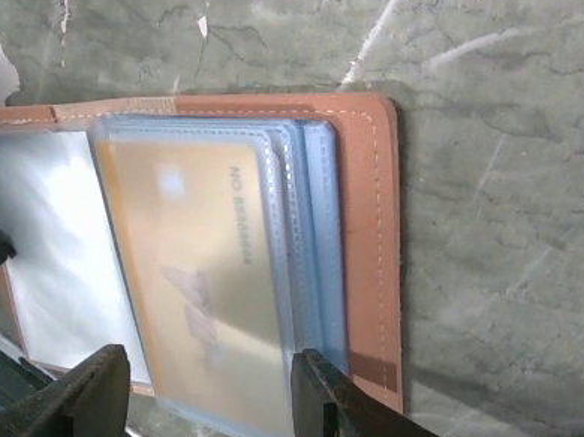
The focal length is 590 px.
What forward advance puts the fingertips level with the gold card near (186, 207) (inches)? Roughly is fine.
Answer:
1 in.
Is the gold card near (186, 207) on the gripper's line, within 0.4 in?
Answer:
No.
